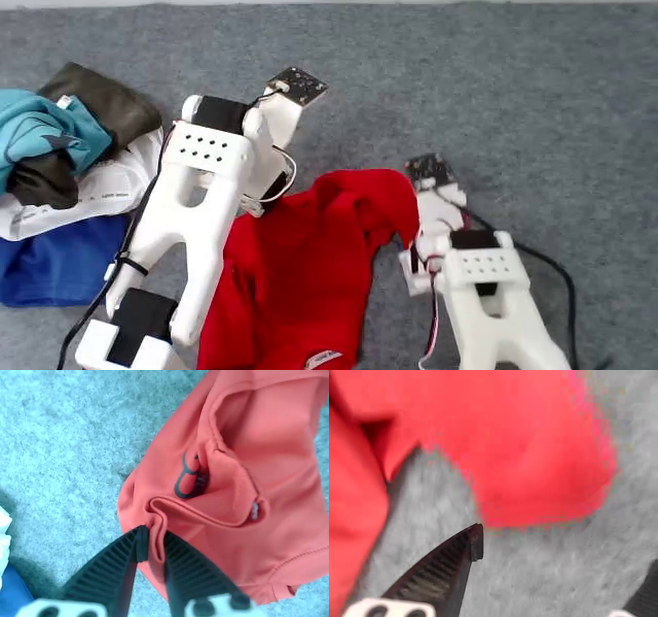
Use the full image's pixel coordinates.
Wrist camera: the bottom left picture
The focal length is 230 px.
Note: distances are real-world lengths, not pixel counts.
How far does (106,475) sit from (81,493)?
27 millimetres

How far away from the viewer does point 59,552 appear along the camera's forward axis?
0.214 m

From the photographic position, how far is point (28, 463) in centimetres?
18.5

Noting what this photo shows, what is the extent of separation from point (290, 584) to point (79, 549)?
19.0 cm

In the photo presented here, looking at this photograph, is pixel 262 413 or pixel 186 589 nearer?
pixel 186 589

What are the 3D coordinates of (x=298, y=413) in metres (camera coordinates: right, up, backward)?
(0.084, 0.051, -0.146)

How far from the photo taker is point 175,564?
0.099m

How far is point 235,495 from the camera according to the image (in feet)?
0.474

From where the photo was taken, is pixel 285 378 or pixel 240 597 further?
pixel 285 378

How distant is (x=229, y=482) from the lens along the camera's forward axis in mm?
146

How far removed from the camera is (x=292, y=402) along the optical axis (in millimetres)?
144

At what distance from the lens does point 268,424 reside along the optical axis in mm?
149

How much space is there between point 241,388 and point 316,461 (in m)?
0.073

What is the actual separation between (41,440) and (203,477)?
126 millimetres

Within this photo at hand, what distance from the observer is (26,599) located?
198 millimetres

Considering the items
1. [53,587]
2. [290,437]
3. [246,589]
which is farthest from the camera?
[53,587]

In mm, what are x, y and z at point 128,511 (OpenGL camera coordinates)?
(-25, -13, -168)
